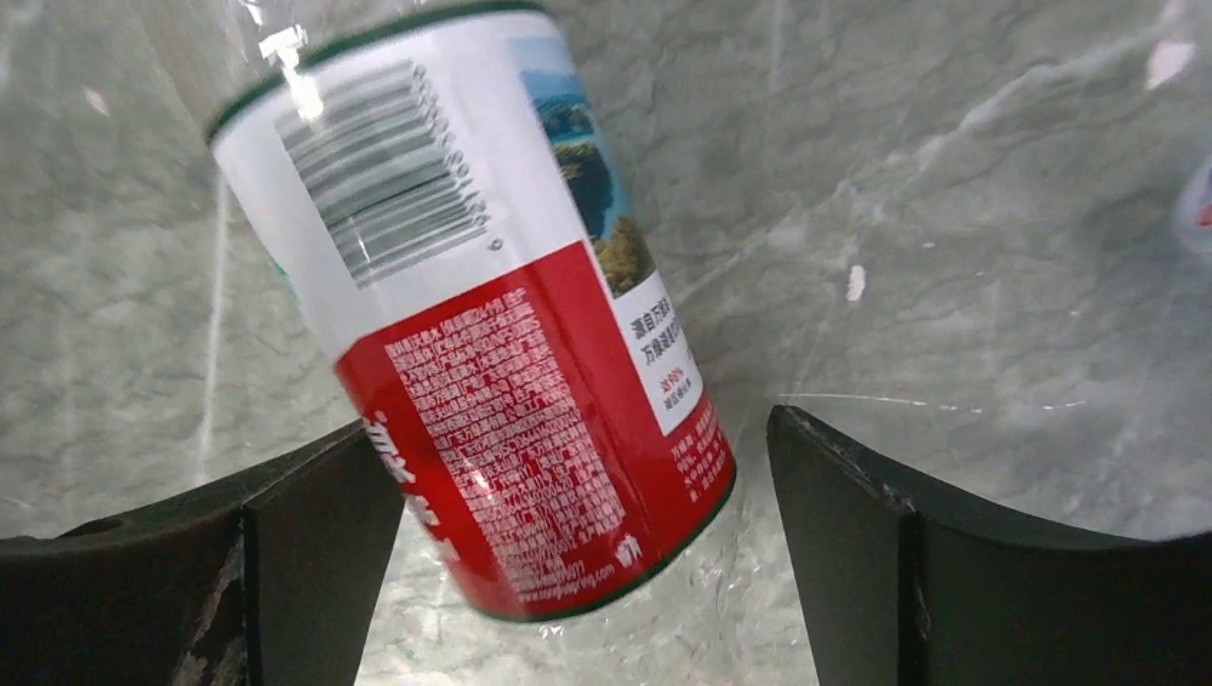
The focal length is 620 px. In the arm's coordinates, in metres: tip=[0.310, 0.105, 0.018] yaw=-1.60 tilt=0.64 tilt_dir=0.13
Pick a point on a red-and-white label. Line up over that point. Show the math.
Red-and-white label: pixel (418, 165)
Where the gripper would land: (593, 418)
Offset right in the picture ≈ -0.016 m
Offset up in the picture ≈ 0.057 m
Picture right, in the arm's axes = (cos(yaw), sin(yaw)) = (cos(-1.60), sin(-1.60)) = (-0.029, -1.000)
Picture up, in the arm's axes = (-sin(yaw), cos(yaw)) = (1.000, -0.029)
Move = offset right · picture right + offset up · picture up = -0.016 · (-0.029, -1.000) + 0.057 · (1.000, -0.029) = (0.057, 0.014) m
Target = tip + move = (0.310, 0.105) + (0.057, 0.014) = (0.367, 0.119) m
Distance to move = √(0.057² + 0.014²) = 0.059 m
Lined up before moving (within 0.02 m)? 0.059 ≥ 0.02, so no
